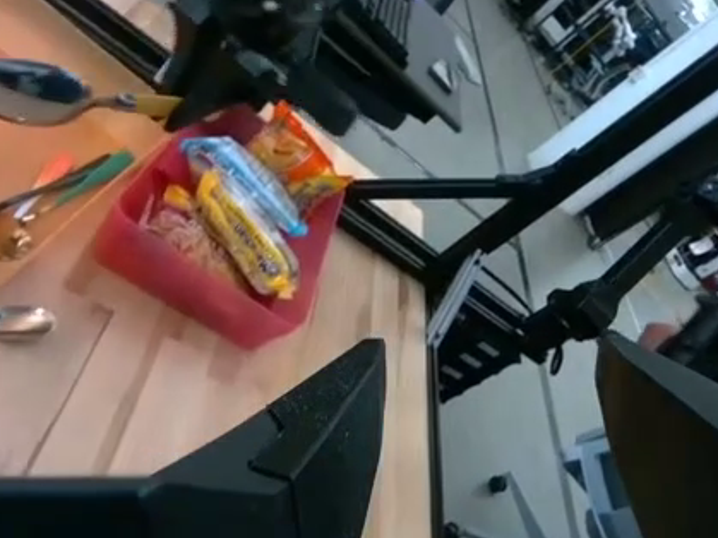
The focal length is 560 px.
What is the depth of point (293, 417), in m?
0.072
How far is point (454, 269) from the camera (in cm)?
82.2
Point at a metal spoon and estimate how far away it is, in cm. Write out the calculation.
Location: (24, 91)
Edges: (59, 124), (69, 72)
Apparent size = √((69 - 59)² + (124 - 72)²) = 53 px
True size ≈ 2.9 cm
Distance from the camera = focal length · true size / apparent size = 560 · 2.9 / 53 = 30.6 cm
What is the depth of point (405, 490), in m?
0.578
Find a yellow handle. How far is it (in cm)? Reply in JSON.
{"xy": [155, 105], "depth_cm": 36.4}
